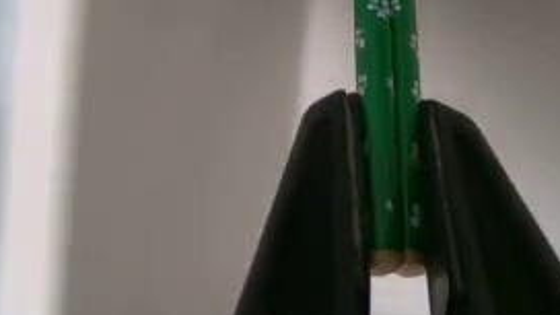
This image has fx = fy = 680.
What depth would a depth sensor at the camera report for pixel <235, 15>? 0.212m
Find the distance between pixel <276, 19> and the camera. 0.239m
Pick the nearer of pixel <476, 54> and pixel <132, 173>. Pixel <132, 173>
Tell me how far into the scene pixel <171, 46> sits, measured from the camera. 0.180m
